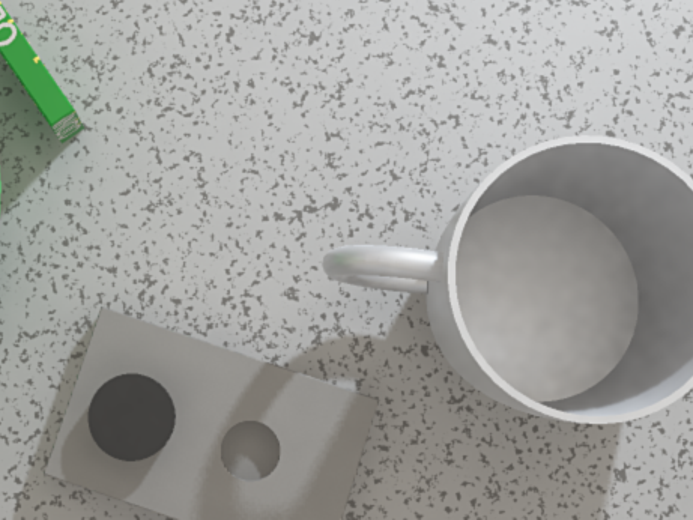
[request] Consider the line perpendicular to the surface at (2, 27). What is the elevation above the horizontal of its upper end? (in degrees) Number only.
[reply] 90
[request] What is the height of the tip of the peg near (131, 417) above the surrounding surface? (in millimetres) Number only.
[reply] 11
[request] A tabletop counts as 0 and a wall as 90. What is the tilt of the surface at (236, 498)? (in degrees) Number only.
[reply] 0
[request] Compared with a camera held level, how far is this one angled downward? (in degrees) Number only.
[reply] 83
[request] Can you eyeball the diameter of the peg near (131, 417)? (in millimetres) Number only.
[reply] 31
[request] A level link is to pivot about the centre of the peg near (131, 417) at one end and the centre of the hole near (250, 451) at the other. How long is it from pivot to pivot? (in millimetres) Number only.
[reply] 44
